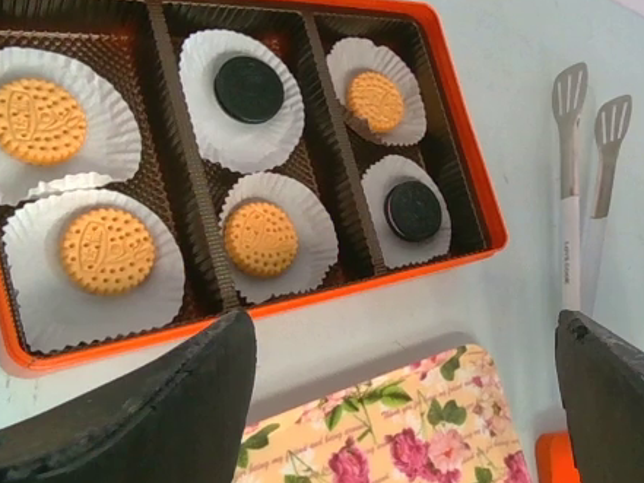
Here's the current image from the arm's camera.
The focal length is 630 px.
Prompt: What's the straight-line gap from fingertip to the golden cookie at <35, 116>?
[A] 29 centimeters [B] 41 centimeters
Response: [A] 29 centimeters

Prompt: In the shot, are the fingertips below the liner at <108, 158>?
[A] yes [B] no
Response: [A] yes

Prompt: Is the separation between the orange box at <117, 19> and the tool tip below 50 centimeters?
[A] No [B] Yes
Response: [B] Yes

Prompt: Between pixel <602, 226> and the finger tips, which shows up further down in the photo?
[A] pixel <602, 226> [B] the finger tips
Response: [B] the finger tips

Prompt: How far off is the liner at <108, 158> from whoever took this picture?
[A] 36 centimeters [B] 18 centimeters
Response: [A] 36 centimeters

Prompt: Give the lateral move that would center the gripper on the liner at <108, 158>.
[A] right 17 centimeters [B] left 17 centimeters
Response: [B] left 17 centimeters

